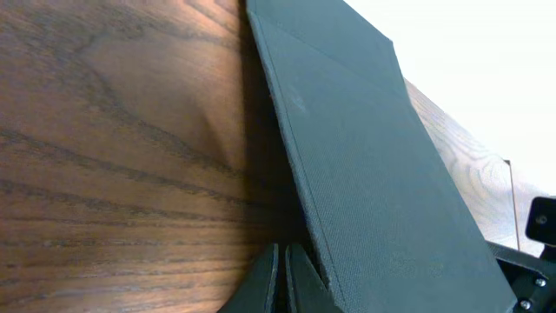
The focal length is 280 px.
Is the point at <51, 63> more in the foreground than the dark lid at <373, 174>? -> yes
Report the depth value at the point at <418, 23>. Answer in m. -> 0.280 m
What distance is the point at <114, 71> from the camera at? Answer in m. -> 0.112 m
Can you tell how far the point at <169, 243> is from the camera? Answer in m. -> 0.121 m
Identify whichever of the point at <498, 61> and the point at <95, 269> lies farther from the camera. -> the point at <498, 61>
